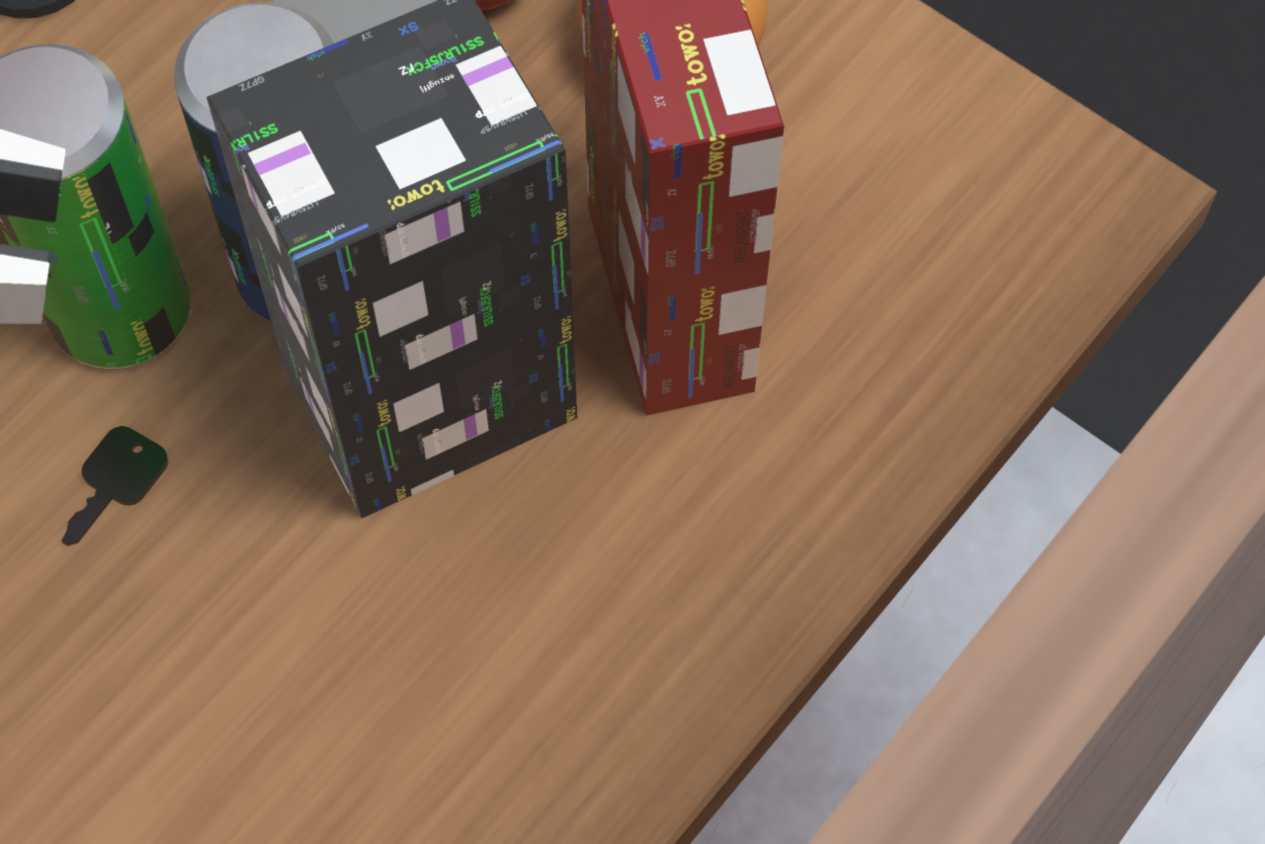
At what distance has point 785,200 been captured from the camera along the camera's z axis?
0.86m

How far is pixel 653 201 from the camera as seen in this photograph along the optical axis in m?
0.69

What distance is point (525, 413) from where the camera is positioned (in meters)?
0.80

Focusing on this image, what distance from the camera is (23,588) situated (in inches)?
31.27

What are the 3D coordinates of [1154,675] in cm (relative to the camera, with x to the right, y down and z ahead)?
(7.8, 3.8, 34.1)

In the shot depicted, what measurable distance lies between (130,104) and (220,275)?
0.09 m

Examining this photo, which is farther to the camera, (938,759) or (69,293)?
(69,293)

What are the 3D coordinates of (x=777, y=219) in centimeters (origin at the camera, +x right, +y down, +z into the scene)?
(5.5, -7.6, 86.1)

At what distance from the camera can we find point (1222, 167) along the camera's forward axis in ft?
4.59

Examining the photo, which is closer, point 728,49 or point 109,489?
point 728,49

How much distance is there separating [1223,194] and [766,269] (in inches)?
29.44

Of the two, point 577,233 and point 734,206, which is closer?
point 734,206

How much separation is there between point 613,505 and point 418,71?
0.20m

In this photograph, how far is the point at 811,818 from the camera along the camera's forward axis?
1614 millimetres

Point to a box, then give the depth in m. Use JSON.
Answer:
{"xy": [682, 189], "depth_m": 0.691}

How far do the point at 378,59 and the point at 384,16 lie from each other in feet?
0.45

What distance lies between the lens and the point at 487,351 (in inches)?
29.38

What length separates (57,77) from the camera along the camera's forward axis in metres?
0.73
